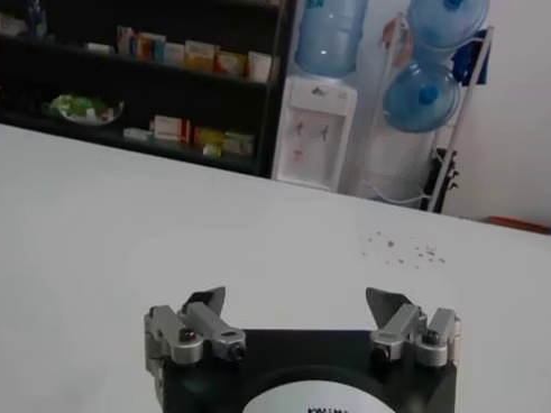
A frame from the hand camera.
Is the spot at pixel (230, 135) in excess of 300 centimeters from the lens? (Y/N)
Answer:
N.
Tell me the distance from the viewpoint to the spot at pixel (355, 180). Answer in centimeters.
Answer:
196.9 centimeters or so.
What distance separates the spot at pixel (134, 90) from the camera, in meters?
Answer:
Close to 1.962 meters.
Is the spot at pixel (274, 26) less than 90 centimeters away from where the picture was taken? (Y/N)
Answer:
N.
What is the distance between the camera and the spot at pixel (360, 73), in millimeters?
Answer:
I'd estimate 1765 millimeters.
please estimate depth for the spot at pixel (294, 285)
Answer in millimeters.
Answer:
It's about 406 millimeters away.
